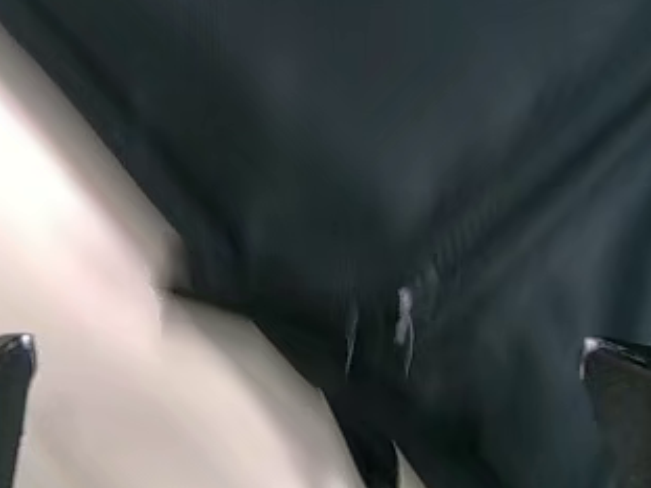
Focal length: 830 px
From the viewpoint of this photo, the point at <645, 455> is 0.092 m away.
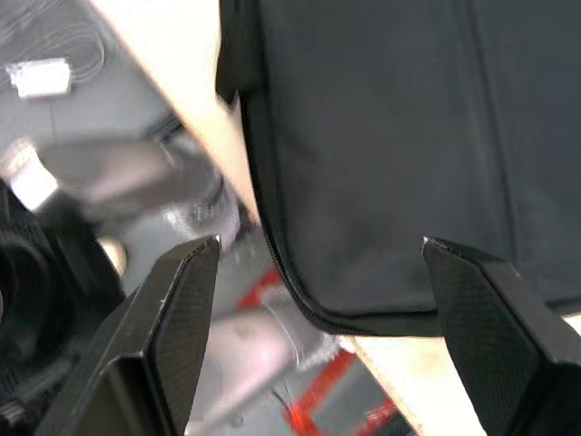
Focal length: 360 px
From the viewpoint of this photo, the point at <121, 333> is 0.062 m away.
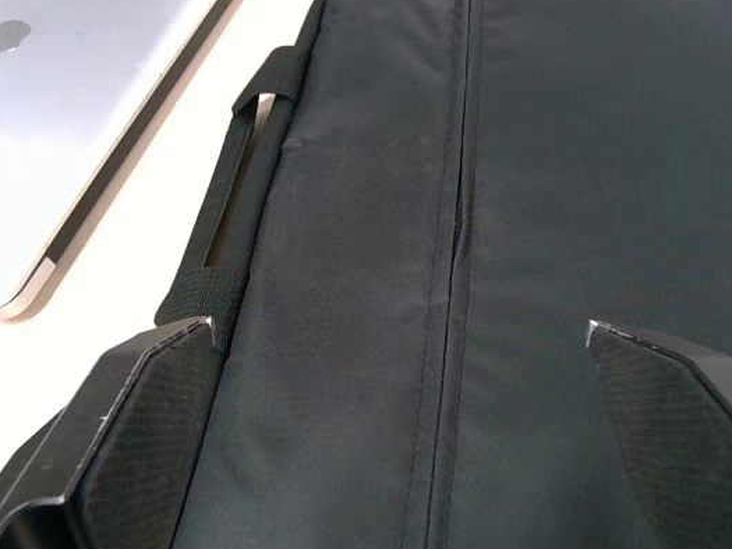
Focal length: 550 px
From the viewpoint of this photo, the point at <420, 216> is 0.238 m away.
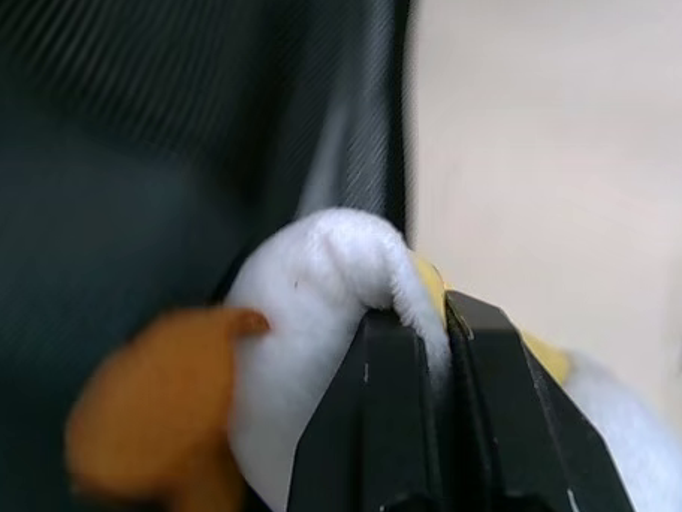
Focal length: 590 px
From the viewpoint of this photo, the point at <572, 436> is 0.064 m away.
